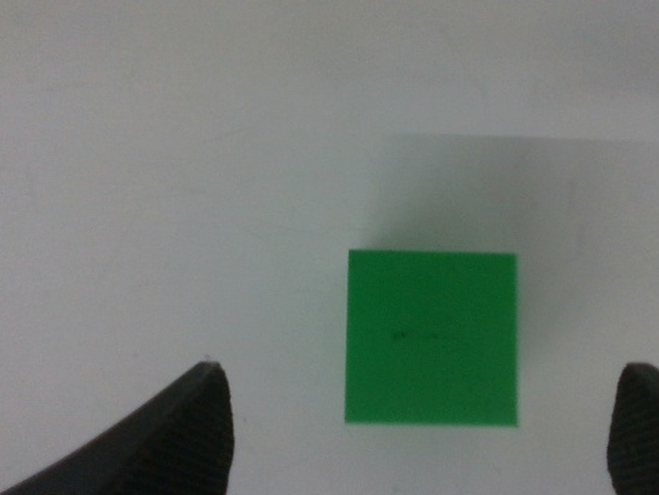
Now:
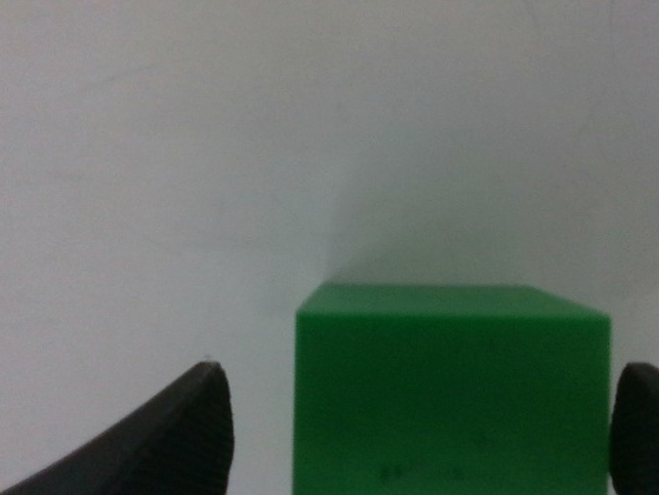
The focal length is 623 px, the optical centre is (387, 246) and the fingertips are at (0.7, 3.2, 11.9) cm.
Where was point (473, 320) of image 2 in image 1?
[446, 257]
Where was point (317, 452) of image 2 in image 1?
[359, 324]
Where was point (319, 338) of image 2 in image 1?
[361, 262]
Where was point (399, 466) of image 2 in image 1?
[403, 332]
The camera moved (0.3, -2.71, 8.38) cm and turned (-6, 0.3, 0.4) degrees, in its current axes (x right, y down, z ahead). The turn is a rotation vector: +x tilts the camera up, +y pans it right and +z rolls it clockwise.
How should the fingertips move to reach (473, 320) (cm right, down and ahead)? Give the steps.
In image 1: (446, 257)
Lens distortion: small
With the camera's turn undone = (446, 257) rotated by (6, -0.3, -0.4) degrees = (443, 191)
Shift in y = 191 - 320 = -129 px
Pixels from centre = 191 - 246 = -55 px
Depth = (focal length · move down - pixels from centre · move ahead) / shift = (623 · (-2.71) - (-55) · 8.38) / (-129) = (-1688.33 - (-460.9)) / (-129) = -1227.43 / (-129) = 9.5 cm
Right of the camera = (x - centre x) · depth / focal length = (473 - 387) · 9.5 / 623 = 1.3 cm
Down from the camera = (y - centre y) · depth / focal length = (320 - 246) · 9.5 / 623 = 1.1 cm
Offset = (right, down, depth) - fingertips = (1.3, 1.1, 9.5) - (0.7, 3.2, 11.9) = (0.6, -2.1, -2.4) cm
Between the fingers? no
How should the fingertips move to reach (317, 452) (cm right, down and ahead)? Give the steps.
In image 1: (359, 324)
Lens distortion: small
With the camera's turn undone = (359, 324) rotated by (6, -0.3, -0.4) degrees = (356, 259)
Shift in y = 259 - 452 = -193 px
Pixels from centre = 259 - 246 = 13 px
Depth = (focal length · move down - pixels from centre · move ahead) / shift = (623 · (-2.71) - 13 · 8.38) / (-193) = (-1688.33 - 108.94) / (-193) = -1797.27 / (-193) = 9.3 cm
Right of the camera = (x - centre x) · depth / focal length = (317 - 387) · 9.3 / 623 = -1.0 cm
Down from the camera = (y - centre y) · depth / focal length = (452 - 246) · 9.3 / 623 = 3.1 cm
Offset = (right, down, depth) - fingertips = (-1.0, 3.1, 9.3) - (0.7, 3.2, 11.9) = (-1.7, -0.1, -2.6) cm
Between the fingers? yes
